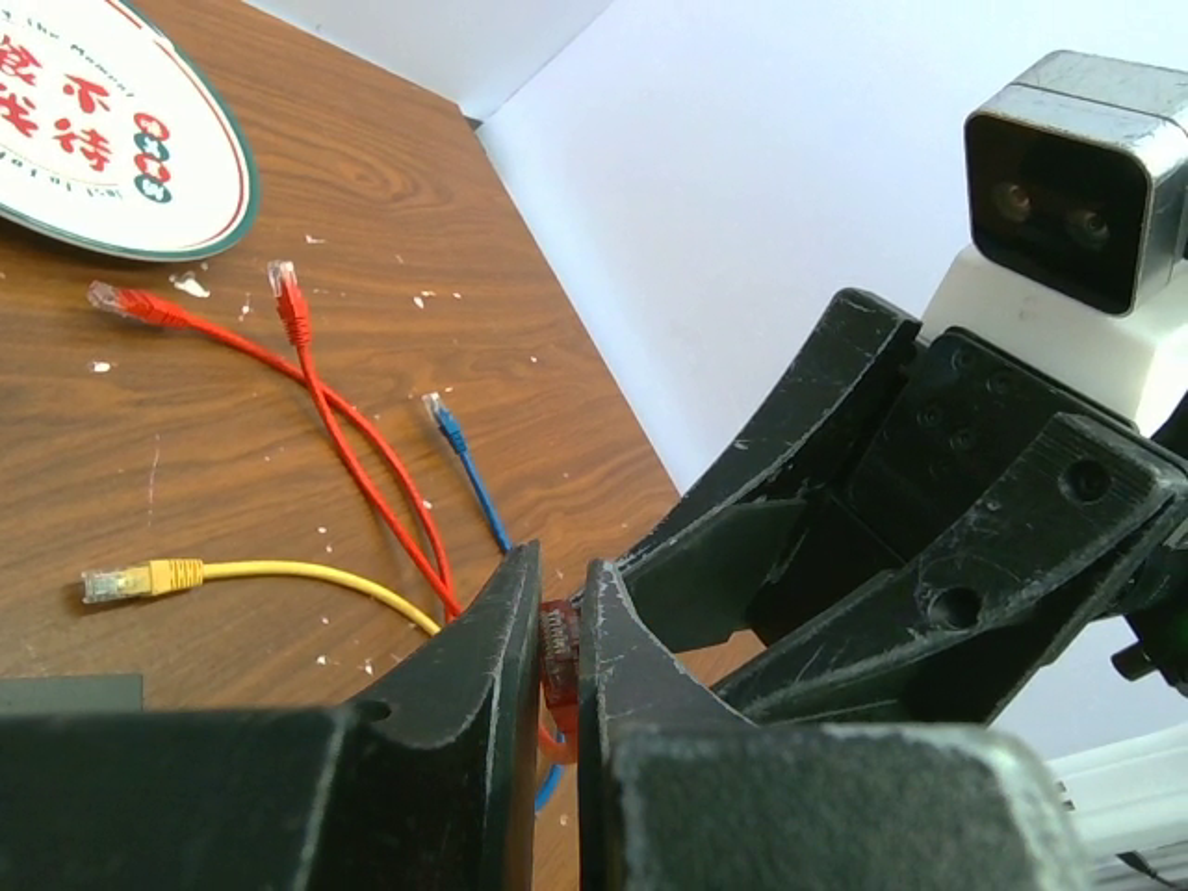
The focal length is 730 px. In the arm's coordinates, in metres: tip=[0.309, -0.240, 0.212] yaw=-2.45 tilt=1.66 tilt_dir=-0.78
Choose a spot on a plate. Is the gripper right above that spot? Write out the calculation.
Plate: at (125, 158)
Spot straight below the gripper: (111, 836)
Error right in the image ≈ -0.145 m
Error up in the image ≈ 0.284 m
Image right, in the arm's axes = (cos(yaw), sin(yaw)) = (cos(-2.45), sin(-2.45)) = (-0.770, -0.638)
Image up, in the arm's axes = (-sin(yaw), cos(yaw)) = (0.638, -0.770)
Move = error right × image right + error up × image up = -0.145 × (-0.770, -0.638) + 0.284 × (0.638, -0.770) = (0.293, -0.126) m
New position = tip + move = (0.309, -0.240) + (0.293, -0.126) = (0.602, -0.366) m
Distance to move = √(0.293² + (-0.126)²) = 0.319 m
Lined up (within 0.02 m)? 0.319 ≥ 0.02, so no
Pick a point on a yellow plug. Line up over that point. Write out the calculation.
Yellow plug: at (158, 576)
Spot straight below the gripper: (111, 836)
Error right in the image ≈ -0.030 m (measured in the arm's xy plane; from this camera angle, the point appears right of the landing spot)
Error up in the image ≈ 0.083 m
Image right, in the arm's axes = (cos(yaw), sin(yaw)) = (cos(-2.45), sin(-2.45)) = (-0.770, -0.638)
Image up, in the arm's axes = (-sin(yaw), cos(yaw)) = (0.638, -0.770)
Move = error right × image right + error up × image up = -0.030 × (-0.770, -0.638) + 0.083 × (0.638, -0.770) = (0.076, -0.045) m
New position = tip + move = (0.309, -0.240) + (0.076, -0.045) = (0.385, -0.285) m
Distance to move = √(0.076² + (-0.045)²) = 0.088 m
Lined up to begin with (within 0.02 m)? 0.088 ≥ 0.02, so no
